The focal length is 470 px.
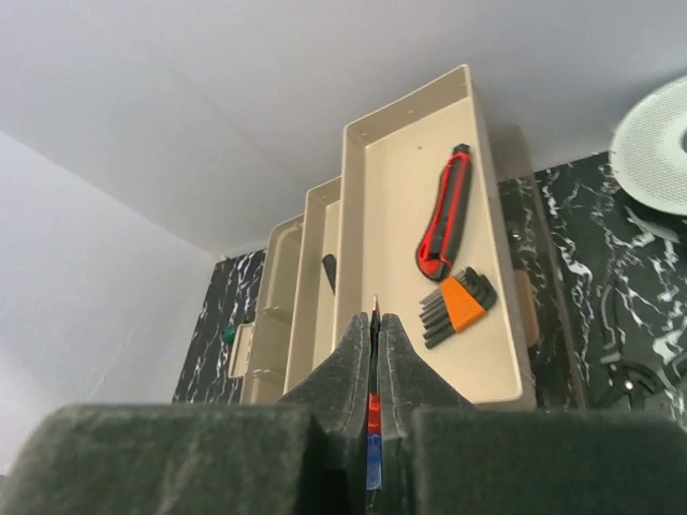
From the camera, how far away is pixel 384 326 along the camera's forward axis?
12.8cm

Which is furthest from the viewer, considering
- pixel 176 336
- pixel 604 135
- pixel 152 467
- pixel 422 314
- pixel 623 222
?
pixel 176 336

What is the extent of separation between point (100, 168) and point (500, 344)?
801 millimetres

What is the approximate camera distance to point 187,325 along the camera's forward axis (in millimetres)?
1044

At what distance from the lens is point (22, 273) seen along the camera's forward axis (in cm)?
82.6

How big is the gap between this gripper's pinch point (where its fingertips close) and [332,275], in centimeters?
48.5

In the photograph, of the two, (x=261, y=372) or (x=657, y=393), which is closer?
(x=657, y=393)

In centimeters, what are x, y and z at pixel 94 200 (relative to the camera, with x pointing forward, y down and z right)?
(94.1, -11.1, -48.0)

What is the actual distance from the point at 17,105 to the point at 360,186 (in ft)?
1.930

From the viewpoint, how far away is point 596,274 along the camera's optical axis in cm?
54.2

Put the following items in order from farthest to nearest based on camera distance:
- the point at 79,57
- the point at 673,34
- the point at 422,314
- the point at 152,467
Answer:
1. the point at 79,57
2. the point at 673,34
3. the point at 422,314
4. the point at 152,467

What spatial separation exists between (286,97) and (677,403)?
0.586 meters

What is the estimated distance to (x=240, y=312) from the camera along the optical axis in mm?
953

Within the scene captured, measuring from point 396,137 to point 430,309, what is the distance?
0.845 ft

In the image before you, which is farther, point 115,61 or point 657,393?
point 115,61

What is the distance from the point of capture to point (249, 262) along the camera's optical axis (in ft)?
3.355

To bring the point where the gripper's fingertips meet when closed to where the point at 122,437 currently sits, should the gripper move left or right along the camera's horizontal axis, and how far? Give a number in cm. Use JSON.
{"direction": "left", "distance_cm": 2.0}

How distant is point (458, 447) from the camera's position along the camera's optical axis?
0.031m

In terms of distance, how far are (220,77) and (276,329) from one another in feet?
1.213

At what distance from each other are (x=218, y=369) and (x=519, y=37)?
75.0 centimetres

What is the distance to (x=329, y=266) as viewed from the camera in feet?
2.120

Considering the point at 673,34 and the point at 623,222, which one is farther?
the point at 623,222

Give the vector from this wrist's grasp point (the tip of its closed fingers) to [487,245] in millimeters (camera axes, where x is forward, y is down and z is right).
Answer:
(274, -31, 130)

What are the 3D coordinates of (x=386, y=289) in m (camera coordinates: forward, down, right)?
(0.476, 0.033, 0.045)

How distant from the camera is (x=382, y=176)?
0.567 metres

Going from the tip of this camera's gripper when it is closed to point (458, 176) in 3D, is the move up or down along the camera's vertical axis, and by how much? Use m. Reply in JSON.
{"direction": "up", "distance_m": 0.102}

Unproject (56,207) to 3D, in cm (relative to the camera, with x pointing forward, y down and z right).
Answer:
(88.3, -9.0, -51.8)
